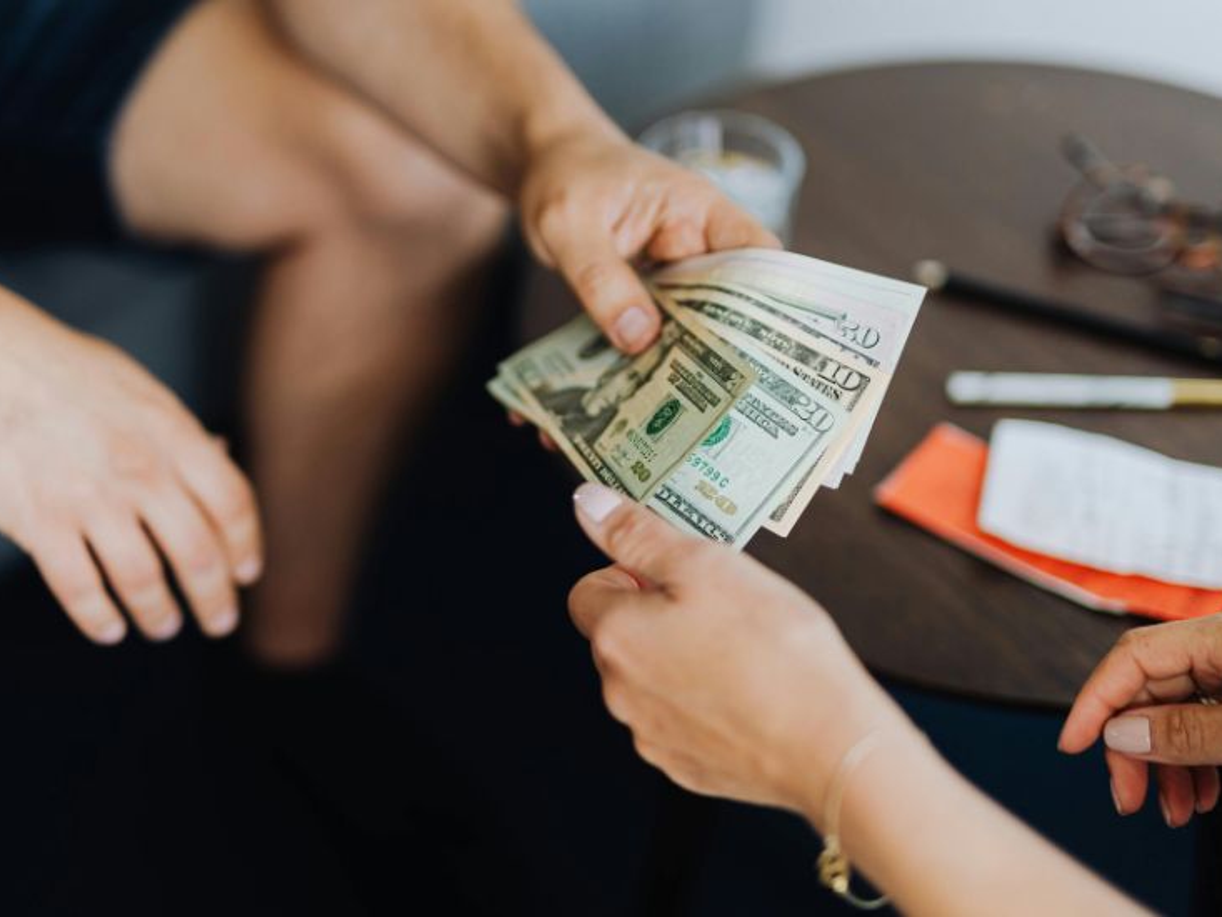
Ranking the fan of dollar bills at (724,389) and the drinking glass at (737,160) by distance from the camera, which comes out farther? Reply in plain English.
Comparing how far the fan of dollar bills at (724,389) and the drinking glass at (737,160) are from the camera, the farther is the drinking glass.
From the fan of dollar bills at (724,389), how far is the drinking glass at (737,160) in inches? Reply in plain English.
The fan of dollar bills at (724,389) and the drinking glass at (737,160) are 8.9 inches apart.
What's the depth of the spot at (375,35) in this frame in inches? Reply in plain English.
In camera coordinates, the spot at (375,35) has a depth of 33.7 inches.
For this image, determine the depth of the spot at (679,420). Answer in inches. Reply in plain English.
From where the picture was taken, the spot at (679,420) is about 26.0 inches away.
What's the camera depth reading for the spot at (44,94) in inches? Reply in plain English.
The spot at (44,94) has a depth from the camera of 35.2 inches.
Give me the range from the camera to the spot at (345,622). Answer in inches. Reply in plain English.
In this image, the depth of the spot at (345,622) is roughly 41.6 inches.
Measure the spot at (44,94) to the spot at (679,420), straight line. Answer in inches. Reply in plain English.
The distance separating the spot at (44,94) and the spot at (679,420) is roughly 16.7 inches.
